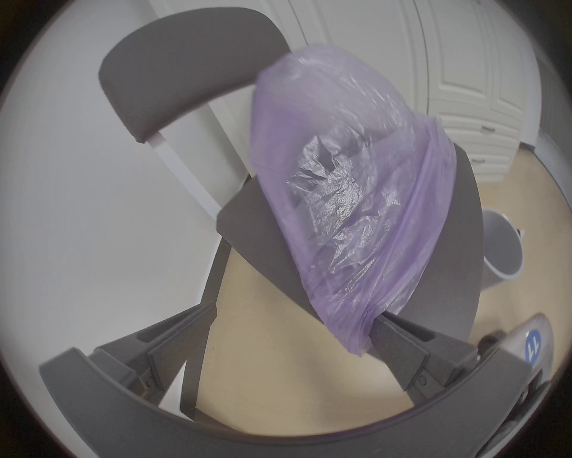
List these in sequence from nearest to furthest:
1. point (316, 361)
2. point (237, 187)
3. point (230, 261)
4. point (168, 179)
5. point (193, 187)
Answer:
point (193, 187), point (316, 361), point (168, 179), point (230, 261), point (237, 187)

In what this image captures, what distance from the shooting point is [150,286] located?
40.1 cm

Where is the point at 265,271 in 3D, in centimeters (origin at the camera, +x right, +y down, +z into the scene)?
(-2.3, 4.9, 17.8)

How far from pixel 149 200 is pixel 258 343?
2.126 ft

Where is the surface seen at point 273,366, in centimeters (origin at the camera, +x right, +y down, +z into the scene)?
(-4.1, 47.4, 42.5)

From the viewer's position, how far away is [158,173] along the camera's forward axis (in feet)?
1.49

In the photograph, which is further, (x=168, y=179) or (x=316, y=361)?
(x=168, y=179)

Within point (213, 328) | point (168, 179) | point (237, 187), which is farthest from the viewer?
point (237, 187)

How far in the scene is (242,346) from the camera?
49.9cm

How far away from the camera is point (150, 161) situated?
415 mm

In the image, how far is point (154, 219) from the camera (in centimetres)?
44.4

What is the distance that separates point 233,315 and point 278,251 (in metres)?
0.57

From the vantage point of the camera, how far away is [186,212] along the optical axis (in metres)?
0.58

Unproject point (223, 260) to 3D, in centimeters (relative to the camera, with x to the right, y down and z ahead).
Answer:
(-32.1, 15.7, 75.5)

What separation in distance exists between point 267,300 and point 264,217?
0.47 m

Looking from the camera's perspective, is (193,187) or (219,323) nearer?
(193,187)

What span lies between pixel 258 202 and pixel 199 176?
22.71 inches

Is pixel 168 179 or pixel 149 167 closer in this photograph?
pixel 149 167

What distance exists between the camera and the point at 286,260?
0.18m

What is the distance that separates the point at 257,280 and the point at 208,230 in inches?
12.79

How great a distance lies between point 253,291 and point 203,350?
0.35 metres

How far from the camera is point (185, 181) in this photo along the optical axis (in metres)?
0.23

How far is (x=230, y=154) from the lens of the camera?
0.86 m
